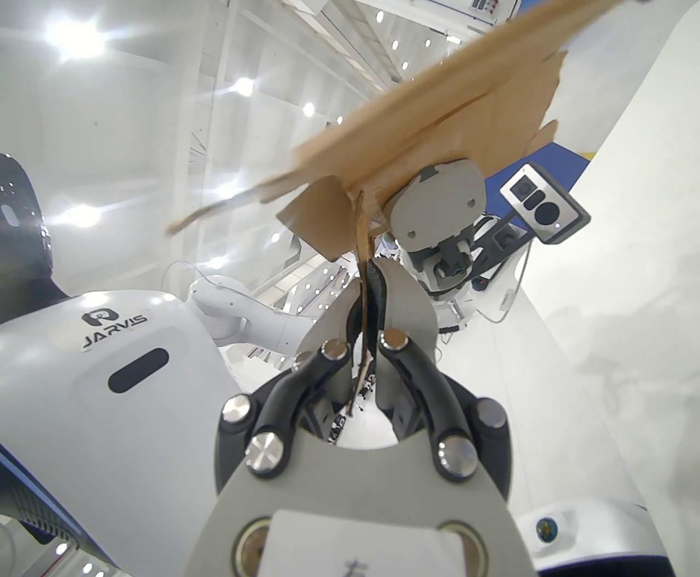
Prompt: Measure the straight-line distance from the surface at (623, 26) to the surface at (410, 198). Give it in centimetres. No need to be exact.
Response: around 410 centimetres

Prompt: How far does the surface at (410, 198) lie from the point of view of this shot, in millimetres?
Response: around 144 millimetres

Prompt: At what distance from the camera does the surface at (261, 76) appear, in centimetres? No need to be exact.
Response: around 414 centimetres

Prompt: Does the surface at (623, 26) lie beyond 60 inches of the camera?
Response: yes

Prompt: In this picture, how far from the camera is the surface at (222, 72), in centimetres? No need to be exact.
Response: around 362 centimetres

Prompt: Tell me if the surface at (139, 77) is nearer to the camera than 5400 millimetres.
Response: yes

